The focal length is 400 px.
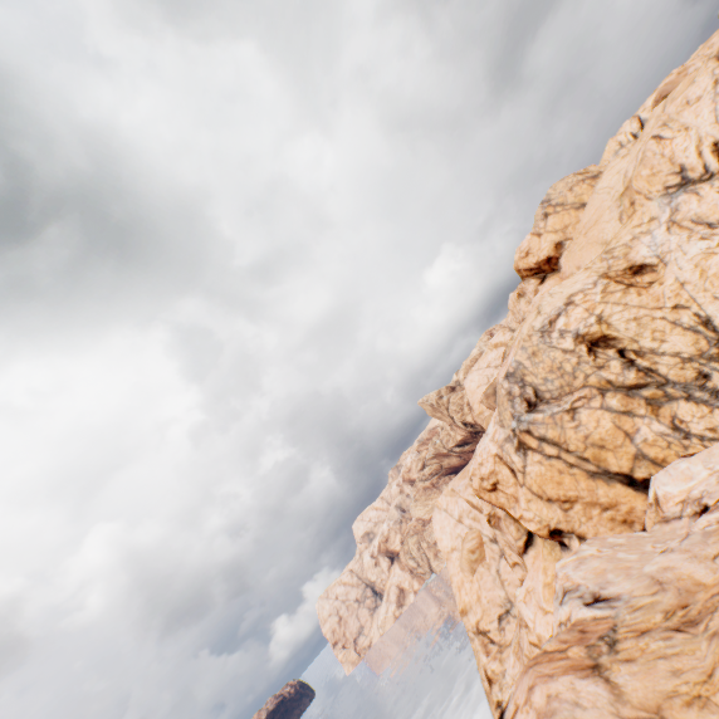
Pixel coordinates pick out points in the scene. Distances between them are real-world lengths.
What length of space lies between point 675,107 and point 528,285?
24.6 meters

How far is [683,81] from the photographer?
2910 cm

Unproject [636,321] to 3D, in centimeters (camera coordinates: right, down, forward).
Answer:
(1852, -255, 2669)

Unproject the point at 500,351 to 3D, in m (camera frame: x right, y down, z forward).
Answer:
(21.09, -1.22, 59.26)

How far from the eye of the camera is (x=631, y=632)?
1163 cm

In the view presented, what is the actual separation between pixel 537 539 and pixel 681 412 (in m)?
17.6

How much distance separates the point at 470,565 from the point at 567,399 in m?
34.5

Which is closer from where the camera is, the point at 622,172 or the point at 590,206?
the point at 622,172

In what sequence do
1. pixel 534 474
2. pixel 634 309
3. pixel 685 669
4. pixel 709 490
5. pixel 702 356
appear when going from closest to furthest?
1. pixel 685 669
2. pixel 709 490
3. pixel 702 356
4. pixel 634 309
5. pixel 534 474

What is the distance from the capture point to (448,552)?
57173 millimetres

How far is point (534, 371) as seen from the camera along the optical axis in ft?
100

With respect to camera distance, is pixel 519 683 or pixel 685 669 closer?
pixel 685 669

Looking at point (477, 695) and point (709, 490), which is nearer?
point (709, 490)

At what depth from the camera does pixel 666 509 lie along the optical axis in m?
18.4

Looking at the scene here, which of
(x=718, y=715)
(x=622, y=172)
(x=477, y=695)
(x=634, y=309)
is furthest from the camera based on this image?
(x=477, y=695)

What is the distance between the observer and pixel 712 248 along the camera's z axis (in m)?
25.2

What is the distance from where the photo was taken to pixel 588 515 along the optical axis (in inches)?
1131

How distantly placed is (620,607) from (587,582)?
2.36 metres

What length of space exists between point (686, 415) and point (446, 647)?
76.0 m

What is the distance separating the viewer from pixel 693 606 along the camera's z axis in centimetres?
1143

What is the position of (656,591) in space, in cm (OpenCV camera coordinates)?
(956, 741, 1287)

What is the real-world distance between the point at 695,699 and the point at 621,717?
5.27ft

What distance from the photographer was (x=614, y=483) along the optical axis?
2682 cm
